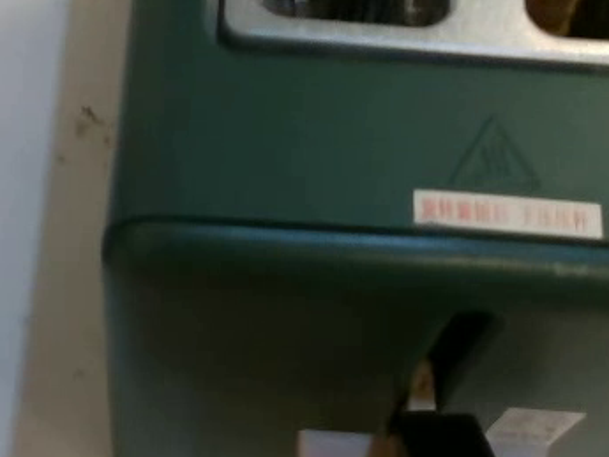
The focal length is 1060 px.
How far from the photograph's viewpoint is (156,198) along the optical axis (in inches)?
6.73

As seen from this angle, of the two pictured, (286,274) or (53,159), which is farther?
(53,159)

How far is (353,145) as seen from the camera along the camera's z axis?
0.583 feet

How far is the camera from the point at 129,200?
0.565ft

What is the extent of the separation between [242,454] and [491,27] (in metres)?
0.12

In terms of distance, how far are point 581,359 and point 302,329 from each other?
52 mm

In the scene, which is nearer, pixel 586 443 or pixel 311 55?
pixel 311 55

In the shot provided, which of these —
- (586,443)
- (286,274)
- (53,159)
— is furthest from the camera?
(53,159)

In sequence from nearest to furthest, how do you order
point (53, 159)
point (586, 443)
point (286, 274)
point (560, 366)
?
point (286, 274)
point (560, 366)
point (586, 443)
point (53, 159)

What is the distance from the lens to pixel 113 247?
17.2cm

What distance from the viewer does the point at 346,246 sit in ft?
0.56

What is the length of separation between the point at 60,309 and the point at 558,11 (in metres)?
0.18

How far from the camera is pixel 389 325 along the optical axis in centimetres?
18.3

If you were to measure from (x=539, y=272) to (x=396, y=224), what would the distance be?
0.02 m

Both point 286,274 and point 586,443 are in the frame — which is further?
point 586,443

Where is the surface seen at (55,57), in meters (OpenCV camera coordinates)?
(-0.086, -0.059, 0.371)

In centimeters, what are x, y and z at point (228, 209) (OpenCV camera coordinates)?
(-1.2, -0.3, 17.0)

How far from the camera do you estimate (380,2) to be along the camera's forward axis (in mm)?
253

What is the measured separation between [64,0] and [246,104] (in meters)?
0.23

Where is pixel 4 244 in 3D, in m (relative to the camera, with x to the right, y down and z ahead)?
(-0.095, 0.005, 0.336)

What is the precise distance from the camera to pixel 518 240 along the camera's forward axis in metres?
0.17

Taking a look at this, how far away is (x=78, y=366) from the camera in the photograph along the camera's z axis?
0.32m
